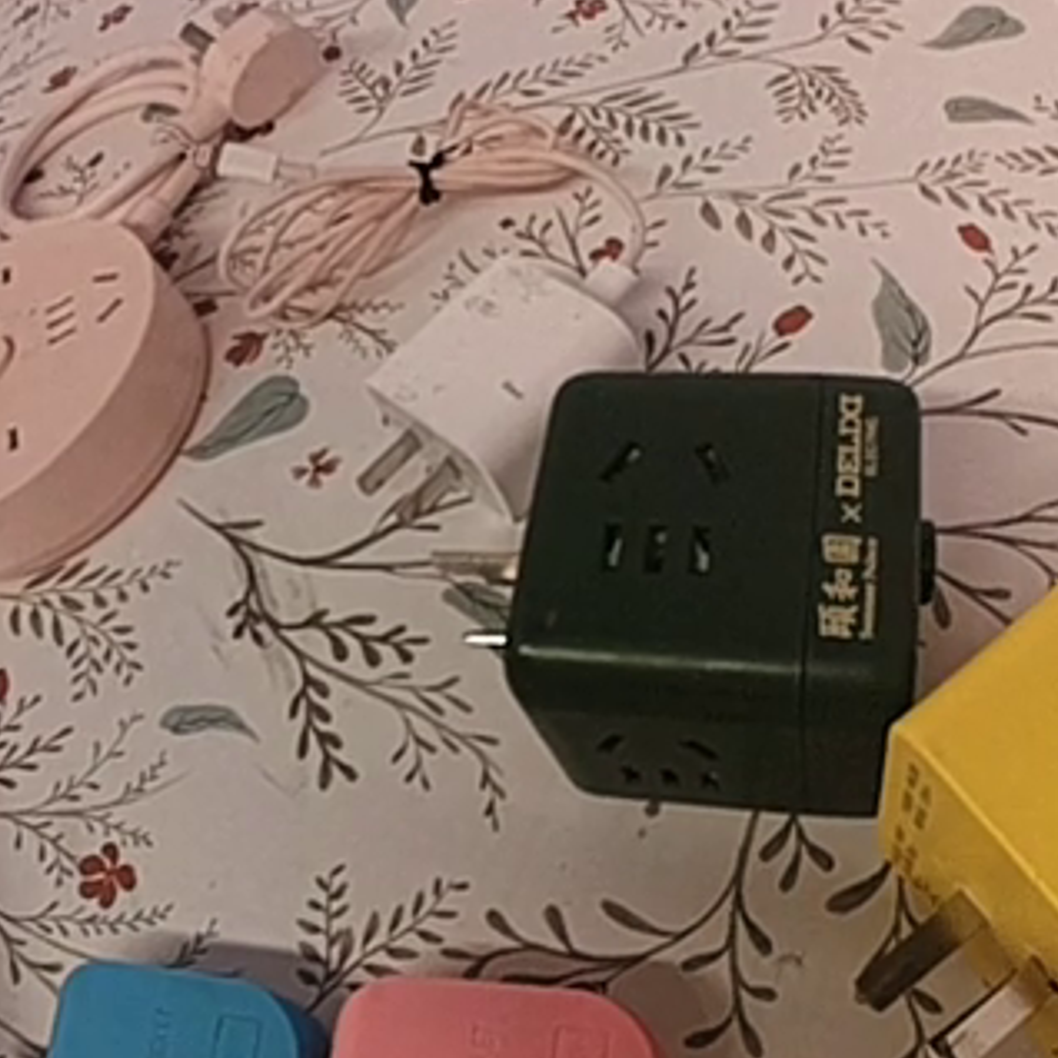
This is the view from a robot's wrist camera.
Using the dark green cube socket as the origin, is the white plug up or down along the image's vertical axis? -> up
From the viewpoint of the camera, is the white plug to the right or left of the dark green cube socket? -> left
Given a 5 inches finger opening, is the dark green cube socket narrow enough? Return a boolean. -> true
